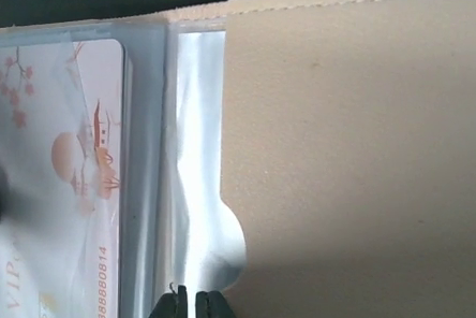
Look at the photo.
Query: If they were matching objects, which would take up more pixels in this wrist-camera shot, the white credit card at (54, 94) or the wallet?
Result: the wallet
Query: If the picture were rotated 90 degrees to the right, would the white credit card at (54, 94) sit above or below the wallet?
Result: above
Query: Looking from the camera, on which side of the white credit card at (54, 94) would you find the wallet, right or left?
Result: right
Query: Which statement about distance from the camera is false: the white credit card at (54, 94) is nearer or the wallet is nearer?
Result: the white credit card is nearer
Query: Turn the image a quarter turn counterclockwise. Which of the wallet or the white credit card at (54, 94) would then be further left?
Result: the white credit card
